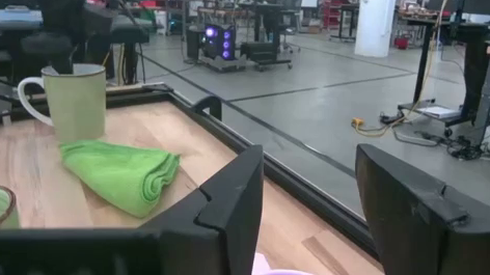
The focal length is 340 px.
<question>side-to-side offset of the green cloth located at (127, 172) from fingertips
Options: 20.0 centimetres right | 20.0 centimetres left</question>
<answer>20.0 centimetres left</answer>
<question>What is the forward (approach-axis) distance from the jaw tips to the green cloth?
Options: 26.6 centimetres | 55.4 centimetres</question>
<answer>26.6 centimetres</answer>
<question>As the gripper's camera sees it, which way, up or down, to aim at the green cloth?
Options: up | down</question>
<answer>down</answer>
